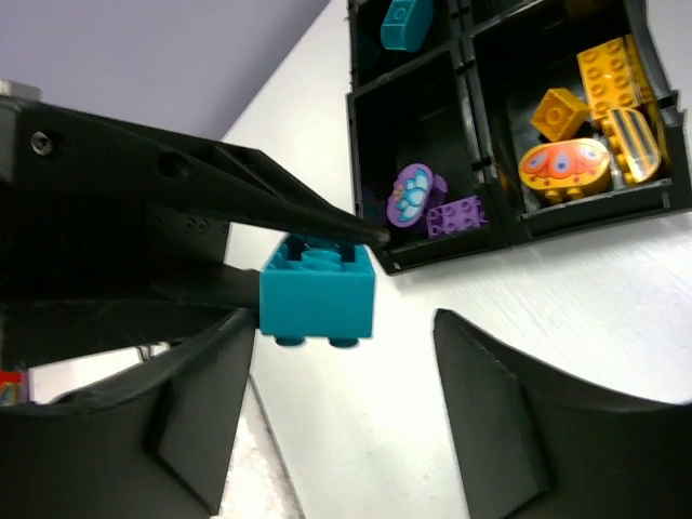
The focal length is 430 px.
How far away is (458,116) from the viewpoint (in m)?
0.43

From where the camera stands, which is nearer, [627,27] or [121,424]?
[121,424]

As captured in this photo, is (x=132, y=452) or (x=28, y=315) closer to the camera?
(x=132, y=452)

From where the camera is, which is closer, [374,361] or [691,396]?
[691,396]

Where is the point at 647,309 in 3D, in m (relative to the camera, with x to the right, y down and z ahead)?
(0.220, 0.038, 0.304)

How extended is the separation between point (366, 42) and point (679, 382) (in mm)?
417

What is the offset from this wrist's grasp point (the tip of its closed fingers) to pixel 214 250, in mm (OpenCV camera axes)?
(-58, -24, 46)

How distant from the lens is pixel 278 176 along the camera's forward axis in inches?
6.87

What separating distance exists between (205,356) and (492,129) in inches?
11.98

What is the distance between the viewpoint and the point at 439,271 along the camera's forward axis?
0.41 meters

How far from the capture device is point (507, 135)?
37.5 centimetres

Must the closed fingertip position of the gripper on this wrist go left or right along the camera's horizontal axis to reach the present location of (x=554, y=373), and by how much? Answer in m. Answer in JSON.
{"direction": "right", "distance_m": 0.044}

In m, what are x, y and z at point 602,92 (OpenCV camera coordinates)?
(0.204, -0.129, 0.330)

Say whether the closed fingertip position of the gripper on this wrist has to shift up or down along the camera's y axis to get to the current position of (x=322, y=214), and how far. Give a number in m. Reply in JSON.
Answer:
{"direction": "up", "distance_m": 0.036}

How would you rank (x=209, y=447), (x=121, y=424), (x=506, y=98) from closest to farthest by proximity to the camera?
(x=121, y=424)
(x=209, y=447)
(x=506, y=98)

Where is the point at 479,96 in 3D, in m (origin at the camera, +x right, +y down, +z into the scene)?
(0.108, -0.127, 0.334)

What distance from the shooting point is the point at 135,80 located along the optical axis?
0.62 m

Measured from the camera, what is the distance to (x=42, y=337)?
4.84 inches

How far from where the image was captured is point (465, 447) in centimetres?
11.2

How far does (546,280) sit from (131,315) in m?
0.32

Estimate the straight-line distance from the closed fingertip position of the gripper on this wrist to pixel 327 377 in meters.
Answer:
0.33

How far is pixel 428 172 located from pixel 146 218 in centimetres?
29.4

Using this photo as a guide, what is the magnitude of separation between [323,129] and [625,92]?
0.34m

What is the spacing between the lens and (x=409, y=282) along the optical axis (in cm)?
42.8

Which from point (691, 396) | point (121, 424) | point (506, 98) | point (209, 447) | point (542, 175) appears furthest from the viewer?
point (506, 98)

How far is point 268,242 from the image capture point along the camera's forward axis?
572 mm

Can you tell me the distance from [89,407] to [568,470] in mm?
72
